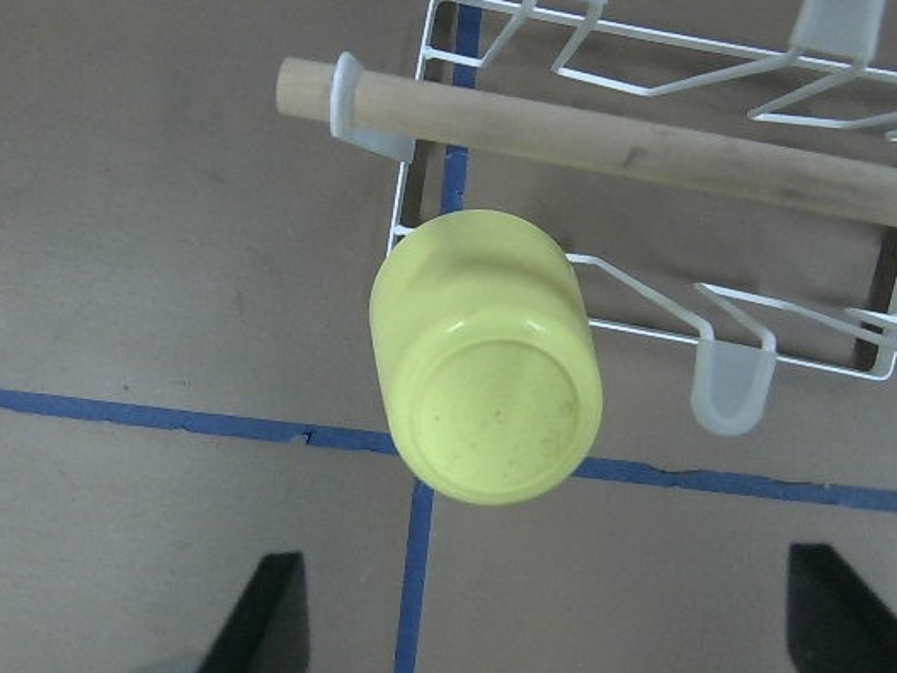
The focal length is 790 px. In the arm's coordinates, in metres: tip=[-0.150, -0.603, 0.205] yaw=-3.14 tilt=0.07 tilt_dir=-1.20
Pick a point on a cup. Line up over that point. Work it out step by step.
Cup: at (489, 379)
Spot straight below the gripper: (534, 497)
Gap right in the image ≈ -0.011 m
Gap up in the image ≈ 0.033 m
Image right, in the arm's axes = (cos(yaw), sin(yaw)) = (cos(-3.14), sin(-3.14)) = (-1.000, -0.002)
Image up, in the arm's axes = (-sin(yaw), cos(yaw)) = (0.002, -1.000)
Move = gap right × image right + gap up × image up = -0.011 × (-1.000, -0.002) + 0.033 × (0.002, -1.000) = (0.011, -0.033) m
Target = tip + move = (-0.150, -0.603) + (0.011, -0.033) = (-0.139, -0.636) m
Distance to move = √(0.011² + (-0.033)²) = 0.035 m
Lined up already (within 0.02 m)? 0.035 ≥ 0.02, so no
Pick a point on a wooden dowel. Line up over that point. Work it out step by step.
Wooden dowel: at (603, 143)
Spot straight below the gripper: (534, 497)
Gap right in the image ≈ 0.016 m
Gap up in the image ≈ 0.090 m
Image right, in the arm's axes = (cos(yaw), sin(yaw)) = (cos(-3.14), sin(-3.14)) = (-1.000, -0.002)
Image up, in the arm's axes = (-sin(yaw), cos(yaw)) = (0.002, -1.000)
Move = gap right × image right + gap up × image up = 0.016 × (-1.000, -0.002) + 0.090 × (0.002, -1.000) = (-0.016, -0.090) m
Target = tip + move = (-0.150, -0.603) + (-0.016, -0.090) = (-0.166, -0.693) m
Distance to move = √((-0.016)² + (-0.090)²) = 0.091 m
Lined up already (within 0.02 m)? 0.091 ≥ 0.02, so no
